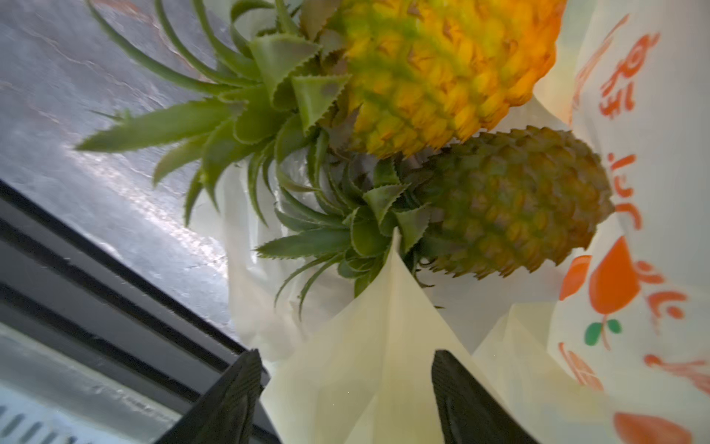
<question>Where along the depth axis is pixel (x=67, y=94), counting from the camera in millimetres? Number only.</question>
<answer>143</answer>
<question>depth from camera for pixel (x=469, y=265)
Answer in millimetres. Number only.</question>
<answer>154</answer>
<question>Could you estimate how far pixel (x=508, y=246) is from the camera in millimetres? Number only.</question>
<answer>145</answer>
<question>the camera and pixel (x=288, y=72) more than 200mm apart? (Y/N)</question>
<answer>N</answer>
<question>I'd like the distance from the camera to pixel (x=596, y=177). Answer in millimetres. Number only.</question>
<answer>148</answer>
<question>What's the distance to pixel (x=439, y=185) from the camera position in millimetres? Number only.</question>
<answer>149</answer>
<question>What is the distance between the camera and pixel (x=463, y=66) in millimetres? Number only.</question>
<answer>112</answer>
